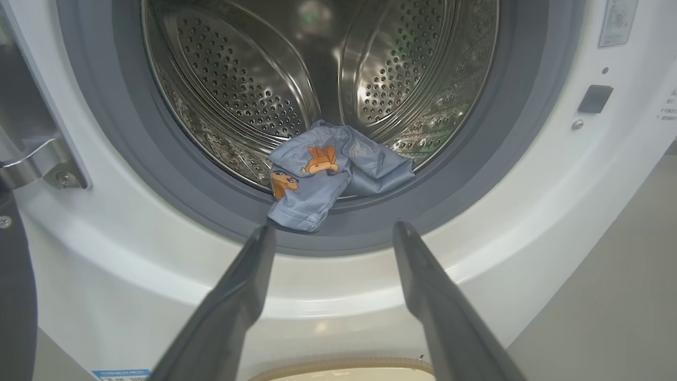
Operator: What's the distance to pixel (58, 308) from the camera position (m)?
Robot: It's roughly 0.256 m from the lens.
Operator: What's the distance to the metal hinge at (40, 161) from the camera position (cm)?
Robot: That's 18.0 cm.
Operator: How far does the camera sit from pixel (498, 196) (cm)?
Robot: About 28.0 cm.
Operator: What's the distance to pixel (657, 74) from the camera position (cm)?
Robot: Around 20.5 cm.
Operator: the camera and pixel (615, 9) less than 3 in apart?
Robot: No
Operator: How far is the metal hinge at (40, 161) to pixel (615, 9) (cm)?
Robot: My estimate is 39.1 cm.
